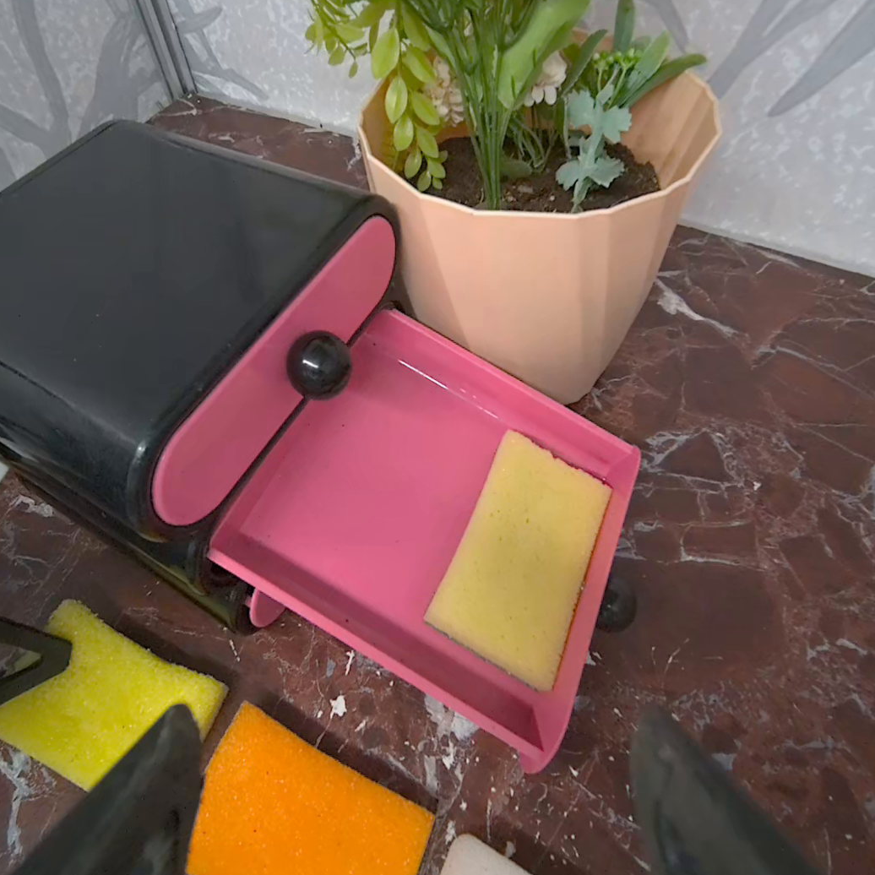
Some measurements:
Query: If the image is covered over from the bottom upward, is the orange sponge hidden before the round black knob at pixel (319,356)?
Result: yes
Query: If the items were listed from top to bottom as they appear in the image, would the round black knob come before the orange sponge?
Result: yes
